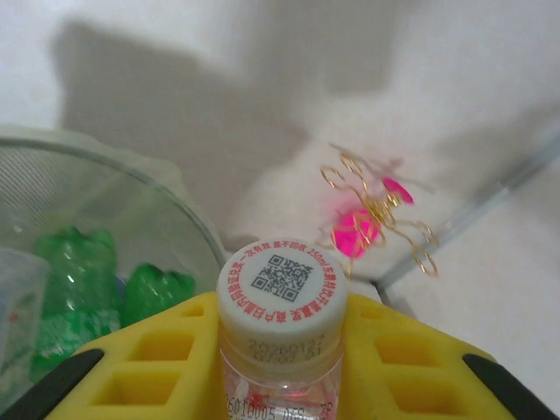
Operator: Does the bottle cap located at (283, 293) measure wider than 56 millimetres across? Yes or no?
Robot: no
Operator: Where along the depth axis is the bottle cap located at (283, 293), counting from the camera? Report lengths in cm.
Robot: 7.6
